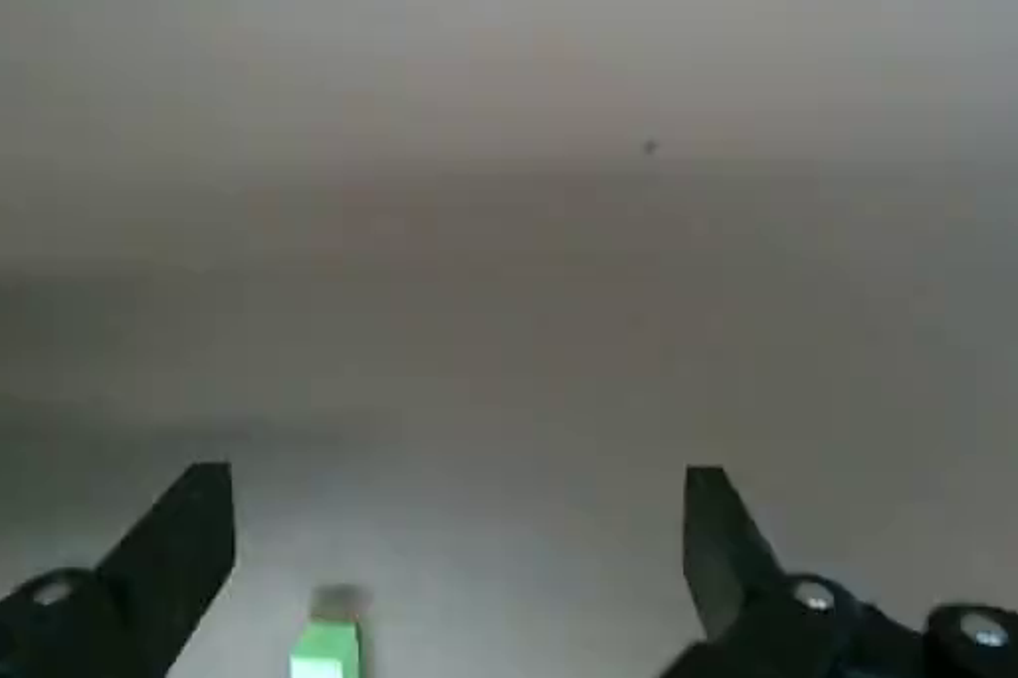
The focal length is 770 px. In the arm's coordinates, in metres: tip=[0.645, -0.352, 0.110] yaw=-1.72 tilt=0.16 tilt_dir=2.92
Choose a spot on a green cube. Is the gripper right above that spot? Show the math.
Green cube: at (325, 661)
Spot straight below the gripper: (489, 279)
Gap right in the image: about -0.065 m
Gap up in the image: about -0.149 m
Image right, in the arm's axes = (cos(yaw), sin(yaw)) = (cos(-1.72), sin(-1.72)) = (-0.149, -0.989)
Image up, in the arm's axes = (-sin(yaw), cos(yaw)) = (0.989, -0.149)
Move = gap right * image right + gap up * image up = -0.065 * (-0.149, -0.989) + (-0.149) * (0.989, -0.149) = (-0.138, 0.086) m
Goal = tip + move = (0.645, -0.352) + (-0.138, 0.086) = (0.507, -0.266) m
Distance to move = sqrt((-0.138)^2 + 0.086^2) = 0.163 m
Lined up (within 0.02 m)? 0.163 >= 0.02, so no
